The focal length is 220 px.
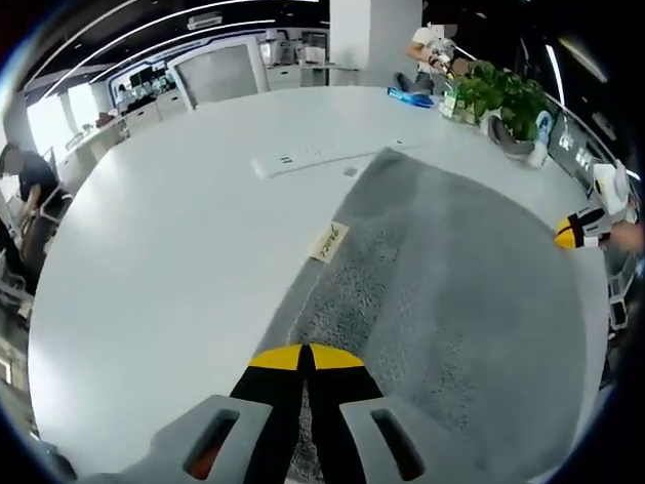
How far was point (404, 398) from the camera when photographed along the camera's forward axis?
0.312 ft

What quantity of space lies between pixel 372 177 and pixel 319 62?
298.5 cm

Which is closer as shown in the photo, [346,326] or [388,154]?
[346,326]

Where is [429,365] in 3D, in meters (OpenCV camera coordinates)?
(0.066, 0.075, 0.106)

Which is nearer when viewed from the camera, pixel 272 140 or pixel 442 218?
pixel 442 218

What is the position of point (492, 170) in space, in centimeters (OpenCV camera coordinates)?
(33.7, -14.2, 31.3)

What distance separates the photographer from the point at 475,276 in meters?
0.146

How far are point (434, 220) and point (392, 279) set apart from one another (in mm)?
83

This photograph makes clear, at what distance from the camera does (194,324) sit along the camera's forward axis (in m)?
0.126

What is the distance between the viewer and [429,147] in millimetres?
333

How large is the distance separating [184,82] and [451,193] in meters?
1.133

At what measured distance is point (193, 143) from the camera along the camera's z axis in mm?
335

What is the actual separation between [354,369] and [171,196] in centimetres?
27.3

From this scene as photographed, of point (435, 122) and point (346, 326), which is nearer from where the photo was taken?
point (346, 326)

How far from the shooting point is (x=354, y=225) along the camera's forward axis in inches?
7.13

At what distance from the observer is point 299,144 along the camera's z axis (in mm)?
304

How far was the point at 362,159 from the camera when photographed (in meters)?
0.276
